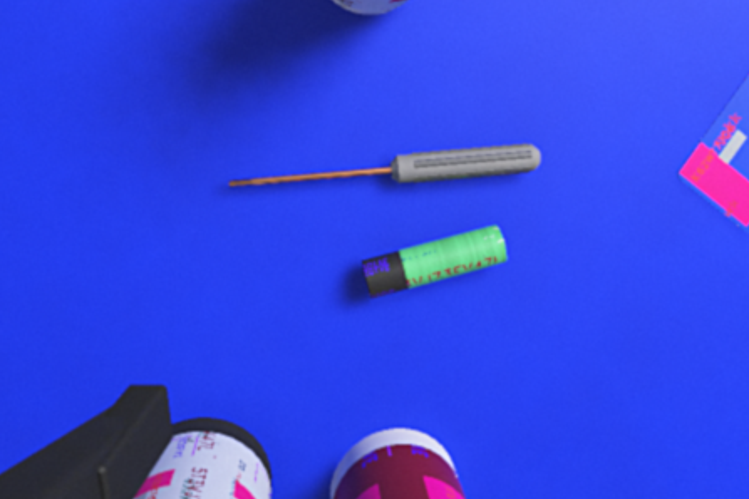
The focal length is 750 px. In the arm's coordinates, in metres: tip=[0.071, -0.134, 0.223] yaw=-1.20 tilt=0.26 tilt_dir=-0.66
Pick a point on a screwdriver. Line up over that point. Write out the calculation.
Screwdriver: at (431, 166)
Going straight down, the gripper lands at: (367, 195)
Error right in the image ≈ 0.028 m
Error up in the image ≈ 0.015 m
Image right, in the arm's axes = (cos(yaw), sin(yaw)) = (cos(-1.20), sin(-1.20)) = (0.362, -0.932)
Image up, in the arm's axes = (-sin(yaw), cos(yaw)) = (0.932, 0.362)
Move = error right × image right + error up × image up = 0.028 × (0.362, -0.932) + 0.015 × (0.932, 0.362) = (0.024, -0.021) m
Target = tip + move = (0.071, -0.134) + (0.024, -0.021) = (0.095, -0.155) m
Length of the move = √(0.024² + (-0.021)²) = 0.032 m
Lined up already (within 0.02 m)? 0.032 ≥ 0.02, so no
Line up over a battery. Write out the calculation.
Battery: at (434, 262)
Going straight down, the gripper lands at: (367, 195)
Error right in the image ≈ 0.029 m
Error up in the image ≈ -0.028 m
Image right, in the arm's axes = (cos(yaw), sin(yaw)) = (cos(-1.20), sin(-1.20)) = (0.362, -0.932)
Image up, in the arm's axes = (-sin(yaw), cos(yaw)) = (0.932, 0.362)
Move = error right × image right + error up × image up = 0.029 × (0.362, -0.932) + (-0.028) × (0.932, 0.362) = (-0.016, -0.037) m
Target = tip + move = (0.071, -0.134) + (-0.016, -0.037) = (0.055, -0.171) m
Length of the move = √((-0.016)² + (-0.037)²) = 0.040 m
Lined up already (within 0.02 m)? 0.040 ≥ 0.02, so no
